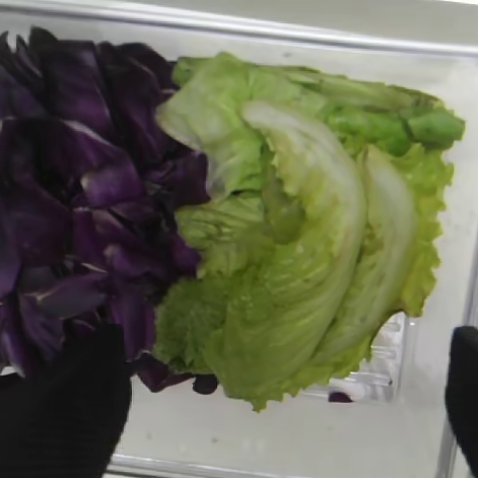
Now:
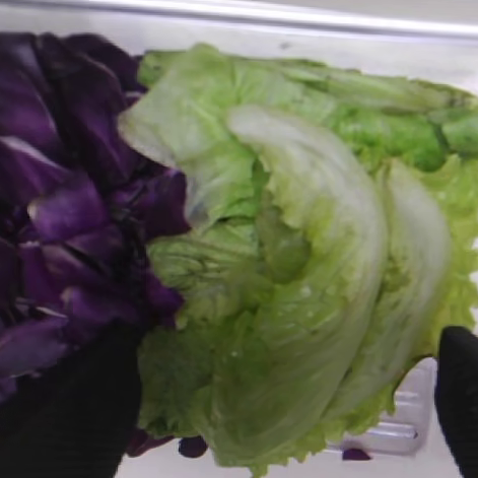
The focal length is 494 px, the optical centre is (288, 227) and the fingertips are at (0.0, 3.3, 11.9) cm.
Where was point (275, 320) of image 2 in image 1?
[275, 271]
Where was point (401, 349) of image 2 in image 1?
[377, 304]
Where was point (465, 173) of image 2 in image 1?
[429, 159]
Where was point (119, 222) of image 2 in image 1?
[151, 196]
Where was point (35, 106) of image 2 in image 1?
[94, 97]
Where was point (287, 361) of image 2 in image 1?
[285, 305]
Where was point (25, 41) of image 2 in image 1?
[88, 47]
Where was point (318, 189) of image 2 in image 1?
[311, 166]
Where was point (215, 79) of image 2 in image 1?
[234, 80]
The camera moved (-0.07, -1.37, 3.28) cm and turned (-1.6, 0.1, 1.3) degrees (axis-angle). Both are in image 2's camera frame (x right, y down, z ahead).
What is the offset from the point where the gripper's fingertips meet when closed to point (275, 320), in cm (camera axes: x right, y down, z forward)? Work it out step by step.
Same point in image 1: (275, 271)
Lens distortion: small
Without the rotation = (275, 271) rotated by (1.6, -0.1, -1.3) degrees = (275, 257)
Shift in y = 257 - 320 = -63 px
Pixels from centre = 257 - 227 = 30 px
Depth = (focal length * move down - pixels from centre * move ahead) / shift = (494 * (-1.37) - 30 * 3.28) / (-63) = (-676.78 - 98.4) / (-63) = -775.18 / (-63) = 12.3 cm
Right of the camera = (x - centre x) * depth / focal length = (275 - 288) * 12.3 / 494 = -0.3 cm
Down from the camera = (y - centre y) * depth / focal length = (320 - 227) * 12.3 / 494 = 2.3 cm
Offset = (right, down, depth) - fingertips = (-0.3, 2.3, 12.3) - (0.0, 3.3, 11.9) = (-0.3, -1.0, 0.4) cm
If I closed now, would that point be between the fingertips? maybe
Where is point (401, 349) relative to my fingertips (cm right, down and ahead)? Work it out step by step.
Same point in image 1: (377, 304)
Lens distortion: small
Without the rotation = (377, 304) rotated by (1.6, -0.1, -1.3) degrees = (377, 288)
Shift in y = 288 - 349 = -61 px
Pixels from centre = 288 - 227 = 61 px
Depth = (focal length * move down - pixels from centre * move ahead) / shift = (494 * (-1.37) - 61 * 3.28) / (-61) = (-676.78 - 200.08) / (-61) = -876.86 / (-61) = 14.4 cm
Right of the camera = (x - centre x) * depth / focal length = (401 - 288) * 14.4 / 494 = 3.3 cm
Down from the camera = (y - centre y) * depth / focal length = (349 - 227) * 14.4 / 494 = 3.6 cm
Offset = (right, down, depth) - fingertips = (3.3, 3.6, 14.4) - (0.0, 3.3, 11.9) = (3.3, 0.3, 2.5) cm
If I closed now, would that point be between the fingertips? no
